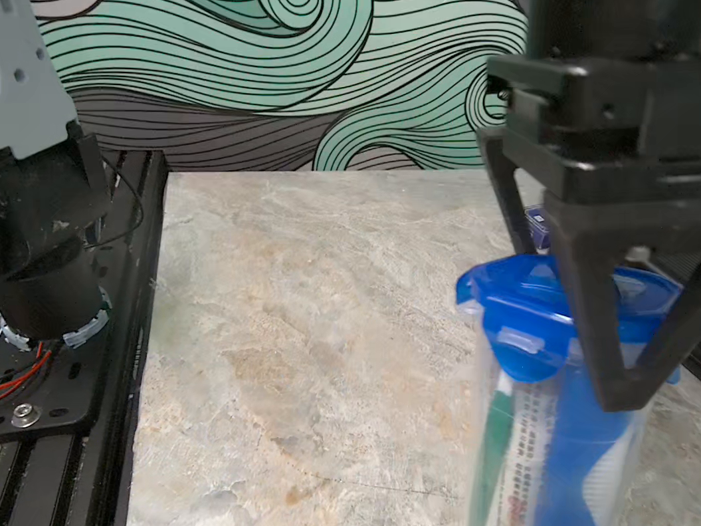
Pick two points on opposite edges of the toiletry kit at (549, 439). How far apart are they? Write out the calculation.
Real size ≈ 6.1 cm
Endpoints: (480, 443), (641, 435)
Size in the image = √((641 - 480)² + (443 - 435)²) = 161 px
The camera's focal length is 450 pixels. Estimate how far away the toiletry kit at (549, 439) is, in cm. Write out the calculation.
Distance = focal length × real size / size in the image = 450 × 6.1 / 161 = 17.0 cm
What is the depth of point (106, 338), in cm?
35.1
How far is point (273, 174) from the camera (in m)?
0.595
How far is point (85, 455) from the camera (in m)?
0.293
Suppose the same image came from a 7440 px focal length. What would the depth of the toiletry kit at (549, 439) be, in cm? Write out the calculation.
Distance = focal length × real size / size in the image = 7440 × 6.1 / 161 = 281.9 cm
